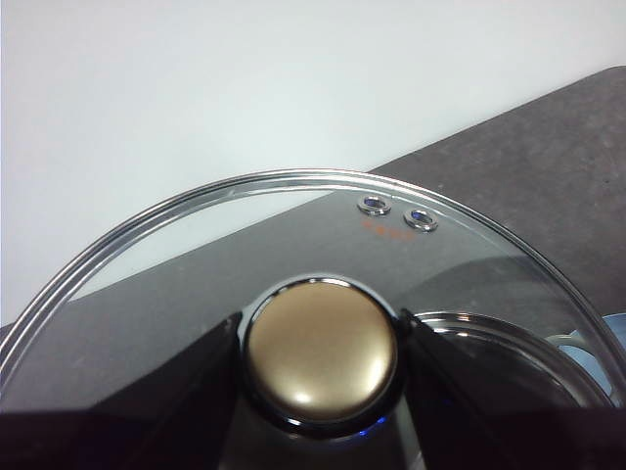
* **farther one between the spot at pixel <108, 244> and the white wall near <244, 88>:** the white wall near <244, 88>
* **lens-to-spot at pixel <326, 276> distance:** 0.121 m
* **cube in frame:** no
